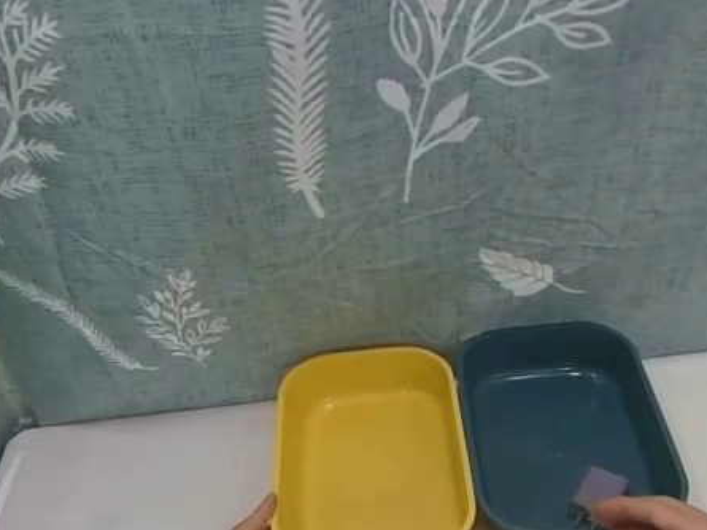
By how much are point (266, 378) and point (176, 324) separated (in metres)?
0.141

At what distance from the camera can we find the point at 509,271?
0.691 m

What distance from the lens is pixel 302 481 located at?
2.273 feet

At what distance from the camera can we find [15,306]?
67.4 cm

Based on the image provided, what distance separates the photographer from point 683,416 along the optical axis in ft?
2.396

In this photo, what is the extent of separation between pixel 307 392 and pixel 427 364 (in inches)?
4.61

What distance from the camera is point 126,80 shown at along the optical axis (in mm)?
524

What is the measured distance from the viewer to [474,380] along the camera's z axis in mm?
785

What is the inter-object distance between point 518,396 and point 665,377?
15.0cm

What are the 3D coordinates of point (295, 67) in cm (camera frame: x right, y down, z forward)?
(-3.7, -13.9, 51.6)

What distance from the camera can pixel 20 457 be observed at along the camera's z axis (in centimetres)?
77.2

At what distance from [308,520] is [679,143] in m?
0.451

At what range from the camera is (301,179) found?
582 mm

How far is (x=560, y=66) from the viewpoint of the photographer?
0.557m

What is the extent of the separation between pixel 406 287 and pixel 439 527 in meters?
0.233

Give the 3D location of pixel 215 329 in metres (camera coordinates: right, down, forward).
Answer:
(-0.121, 0.064, 0.686)

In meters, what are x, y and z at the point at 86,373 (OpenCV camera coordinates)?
(-0.247, 0.112, 0.718)
